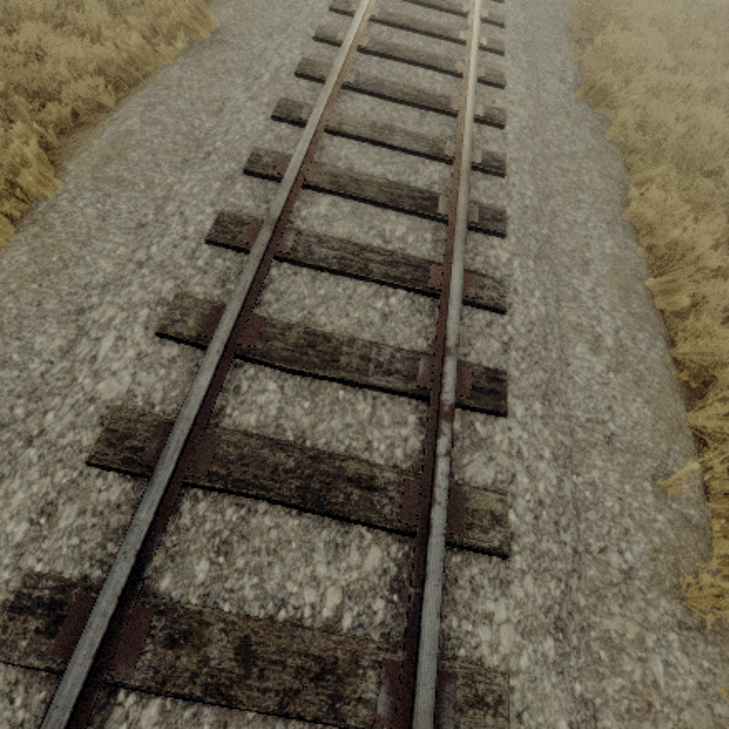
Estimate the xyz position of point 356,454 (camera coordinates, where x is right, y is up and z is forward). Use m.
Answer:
(-0.05, -0.57, 3.40)

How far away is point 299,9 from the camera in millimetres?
7291

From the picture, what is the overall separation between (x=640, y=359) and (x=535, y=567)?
7.57ft

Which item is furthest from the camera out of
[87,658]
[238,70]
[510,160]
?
[238,70]

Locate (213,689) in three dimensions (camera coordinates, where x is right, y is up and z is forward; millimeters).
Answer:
(-707, -1521, 2495)

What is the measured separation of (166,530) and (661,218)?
5.83 meters

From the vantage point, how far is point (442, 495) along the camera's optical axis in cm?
308

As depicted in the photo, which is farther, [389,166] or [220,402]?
[389,166]

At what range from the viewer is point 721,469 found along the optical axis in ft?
14.0

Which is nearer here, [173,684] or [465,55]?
[173,684]

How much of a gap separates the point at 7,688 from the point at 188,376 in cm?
183

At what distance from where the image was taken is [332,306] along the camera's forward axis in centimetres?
410

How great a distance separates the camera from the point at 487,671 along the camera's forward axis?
108 inches

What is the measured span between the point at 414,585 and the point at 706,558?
2.18 meters

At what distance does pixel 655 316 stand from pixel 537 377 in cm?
183

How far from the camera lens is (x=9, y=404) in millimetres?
3352

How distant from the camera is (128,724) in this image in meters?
2.42

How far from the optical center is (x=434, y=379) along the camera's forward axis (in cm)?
376

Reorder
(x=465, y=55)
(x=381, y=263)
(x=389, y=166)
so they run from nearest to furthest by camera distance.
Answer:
(x=381, y=263) → (x=389, y=166) → (x=465, y=55)

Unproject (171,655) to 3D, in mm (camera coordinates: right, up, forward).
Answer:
(-921, -1388, 2549)

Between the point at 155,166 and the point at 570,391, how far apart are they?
4.19m

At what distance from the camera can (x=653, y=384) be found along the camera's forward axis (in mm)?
4447

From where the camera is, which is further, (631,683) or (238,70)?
(238,70)
